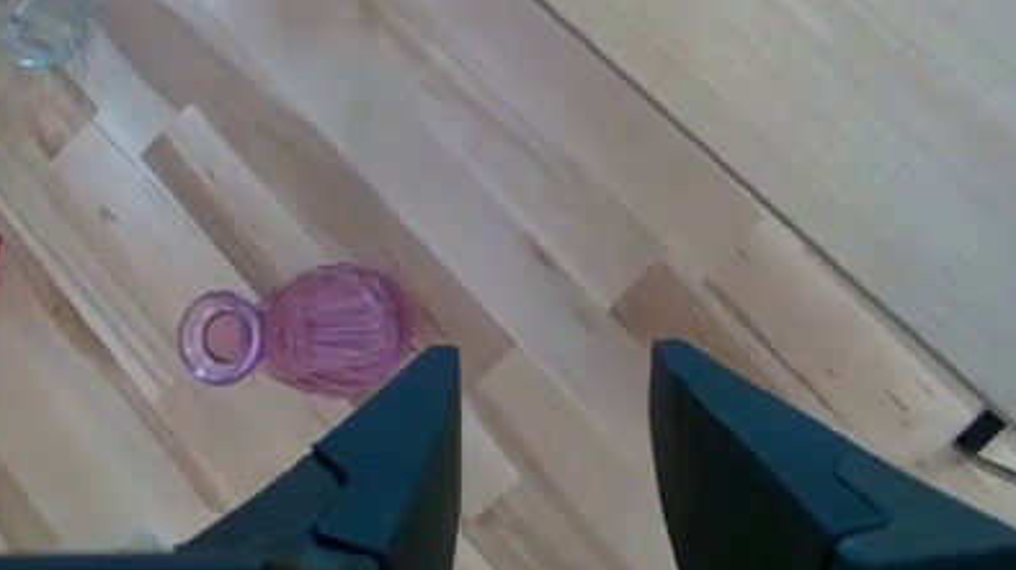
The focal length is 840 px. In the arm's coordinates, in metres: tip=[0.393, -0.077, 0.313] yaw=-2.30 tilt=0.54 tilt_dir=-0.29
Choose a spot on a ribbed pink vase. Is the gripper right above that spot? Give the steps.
Ribbed pink vase: at (321, 336)
Spot straight below the gripper: (659, 350)
Error right in the picture ≈ -0.139 m
Error up in the picture ≈ 0.007 m
Picture right, in the arm's axes = (cos(yaw), sin(yaw)) = (cos(-2.30), sin(-2.30)) = (-0.666, -0.746)
Picture up, in the arm's axes = (-sin(yaw), cos(yaw)) = (0.746, -0.666)
Move = error right × picture right + error up × picture up = -0.139 × (-0.666, -0.746) + 0.007 × (0.746, -0.666) = (0.098, 0.099) m
New position = tip + move = (0.393, -0.077) + (0.098, 0.099) = (0.491, 0.022) m
Length of the move = √(0.098² + 0.099²) = 0.139 m
Lined up (within 0.02 m)? 0.139 ≥ 0.02, so no
